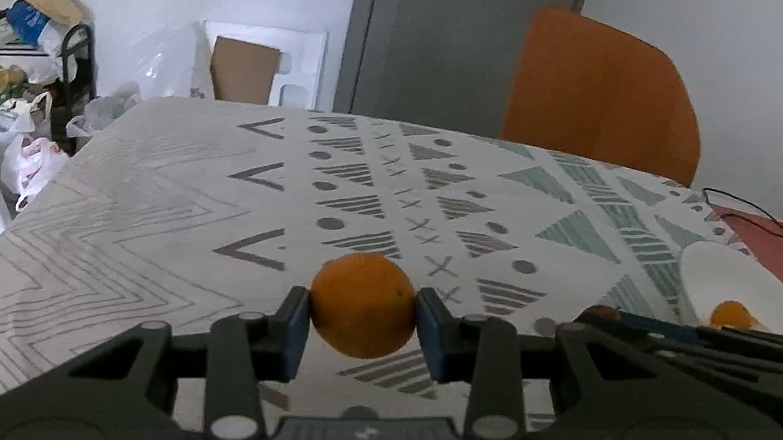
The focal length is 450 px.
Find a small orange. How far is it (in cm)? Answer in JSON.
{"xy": [361, 296], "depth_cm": 13.1}
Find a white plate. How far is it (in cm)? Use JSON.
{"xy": [716, 274], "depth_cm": 29.4}
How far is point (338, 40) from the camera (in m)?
1.564
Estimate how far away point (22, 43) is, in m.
1.221
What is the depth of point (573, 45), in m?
0.684
